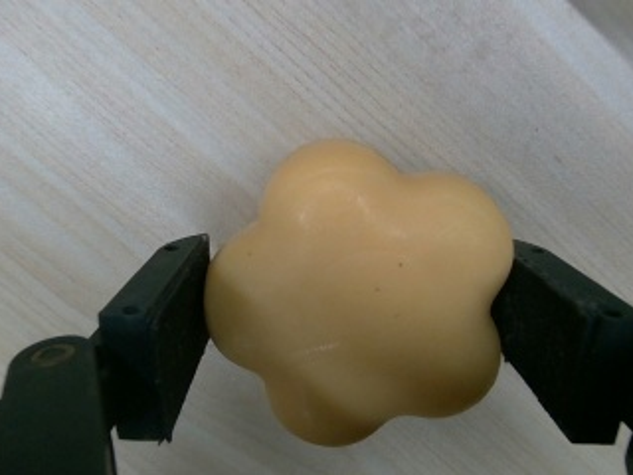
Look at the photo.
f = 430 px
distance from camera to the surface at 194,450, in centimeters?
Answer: around 14.0 centimeters
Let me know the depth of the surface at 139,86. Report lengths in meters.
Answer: around 0.116 meters
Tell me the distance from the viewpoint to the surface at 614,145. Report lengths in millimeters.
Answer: around 119 millimeters
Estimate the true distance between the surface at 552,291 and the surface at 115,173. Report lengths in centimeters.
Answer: around 11.1 centimeters
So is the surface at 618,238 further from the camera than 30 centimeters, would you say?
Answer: no
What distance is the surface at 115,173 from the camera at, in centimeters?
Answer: around 12.1 centimeters
